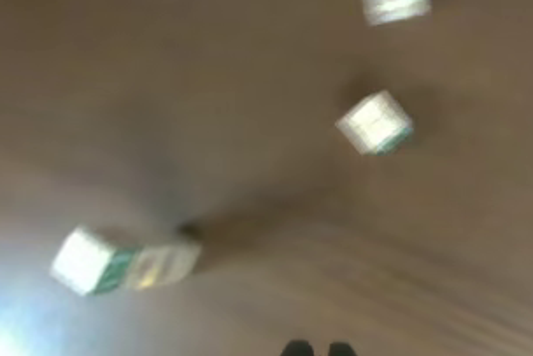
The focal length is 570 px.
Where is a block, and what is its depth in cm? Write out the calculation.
Position in the image: (377, 127)
Opposite edges: (358, 103), (394, 146)
Apparent size = √((394 - 358)² + (146 - 103)²) = 56 px
Real size ≈ 3.9 cm
Distance = focal length · real size / apparent size = 570 · 3.9 / 56 = 39.7 cm
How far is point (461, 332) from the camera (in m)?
0.394
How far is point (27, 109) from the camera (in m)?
0.502
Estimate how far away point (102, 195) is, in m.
0.474
